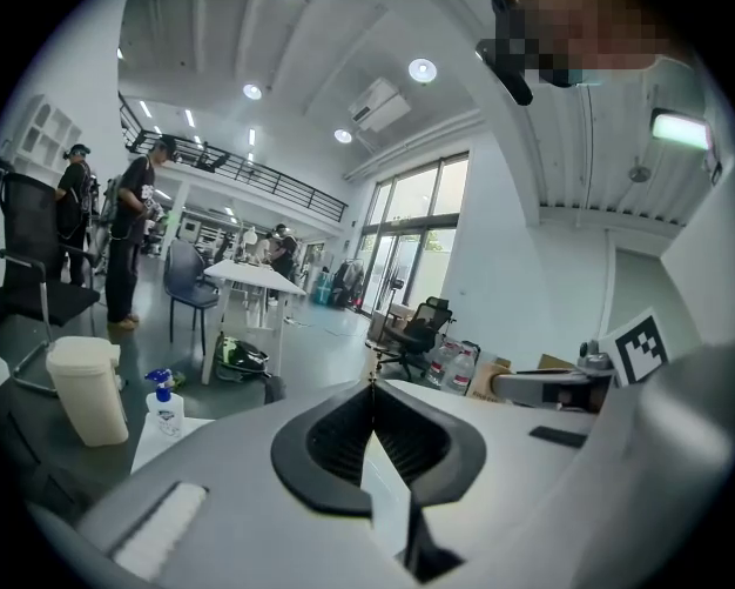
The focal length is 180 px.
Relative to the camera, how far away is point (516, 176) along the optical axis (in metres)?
1.249

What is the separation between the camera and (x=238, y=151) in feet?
14.162

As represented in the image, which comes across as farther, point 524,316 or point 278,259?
point 278,259

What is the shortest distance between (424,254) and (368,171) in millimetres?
3769

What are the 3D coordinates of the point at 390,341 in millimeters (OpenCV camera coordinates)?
(376, 774, 2857)

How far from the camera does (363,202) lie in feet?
17.751

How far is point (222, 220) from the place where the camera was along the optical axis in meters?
5.615

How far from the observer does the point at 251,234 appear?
1495 mm

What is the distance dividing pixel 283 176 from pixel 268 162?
732 millimetres

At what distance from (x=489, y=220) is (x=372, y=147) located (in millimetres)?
4340

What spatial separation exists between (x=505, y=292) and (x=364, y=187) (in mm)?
5446

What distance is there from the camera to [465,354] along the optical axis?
1.740m

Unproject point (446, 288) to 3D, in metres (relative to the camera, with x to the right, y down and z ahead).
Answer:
(1.313, -0.096, 2.806)

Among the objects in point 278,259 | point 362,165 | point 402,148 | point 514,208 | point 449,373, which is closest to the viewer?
point 449,373

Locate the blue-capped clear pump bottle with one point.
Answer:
(163,406)

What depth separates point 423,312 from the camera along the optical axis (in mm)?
2480

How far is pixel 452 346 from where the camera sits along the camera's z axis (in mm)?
1958

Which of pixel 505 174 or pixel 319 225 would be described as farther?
pixel 319 225
